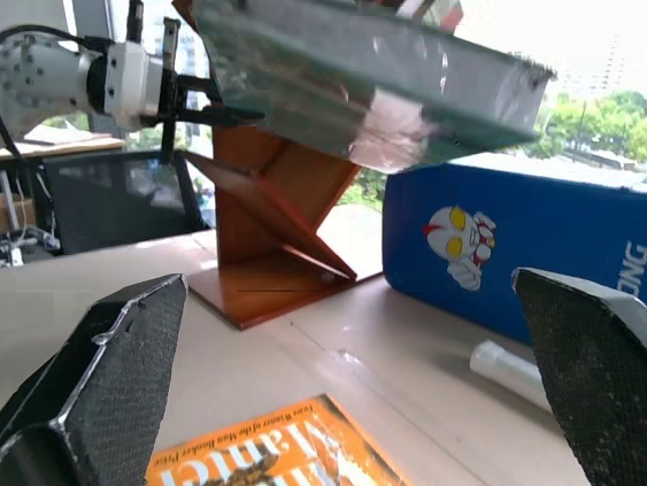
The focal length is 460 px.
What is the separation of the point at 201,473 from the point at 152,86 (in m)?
0.299

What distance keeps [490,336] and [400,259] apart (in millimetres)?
142

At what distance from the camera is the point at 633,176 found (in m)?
0.443

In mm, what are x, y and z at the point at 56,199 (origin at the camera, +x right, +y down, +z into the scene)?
(-663, -109, 1098)

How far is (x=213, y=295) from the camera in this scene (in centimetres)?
57.3

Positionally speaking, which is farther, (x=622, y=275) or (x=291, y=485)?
(x=622, y=275)

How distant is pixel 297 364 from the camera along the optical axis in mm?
457

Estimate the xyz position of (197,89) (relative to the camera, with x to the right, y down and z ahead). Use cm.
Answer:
(-11.1, -13.6, 39.4)

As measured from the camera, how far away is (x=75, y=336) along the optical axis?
6.7 centimetres

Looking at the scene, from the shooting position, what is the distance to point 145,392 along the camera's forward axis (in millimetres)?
77

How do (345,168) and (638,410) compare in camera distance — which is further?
(345,168)

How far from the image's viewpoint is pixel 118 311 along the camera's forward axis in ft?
0.238

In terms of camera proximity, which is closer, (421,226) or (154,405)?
(154,405)

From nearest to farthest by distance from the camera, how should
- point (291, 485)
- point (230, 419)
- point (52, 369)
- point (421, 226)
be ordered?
1. point (52, 369)
2. point (291, 485)
3. point (230, 419)
4. point (421, 226)

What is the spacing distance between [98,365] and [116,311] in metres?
0.012

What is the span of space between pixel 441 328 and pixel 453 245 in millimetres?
95

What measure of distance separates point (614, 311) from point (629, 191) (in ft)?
1.315

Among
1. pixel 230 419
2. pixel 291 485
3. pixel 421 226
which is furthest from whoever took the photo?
pixel 421 226

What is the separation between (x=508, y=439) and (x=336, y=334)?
0.657 feet

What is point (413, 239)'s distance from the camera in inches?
22.23

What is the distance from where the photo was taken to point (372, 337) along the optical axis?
50.5cm

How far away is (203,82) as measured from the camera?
1.287 ft

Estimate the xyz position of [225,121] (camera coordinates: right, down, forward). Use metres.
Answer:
(-0.086, -0.108, 0.397)
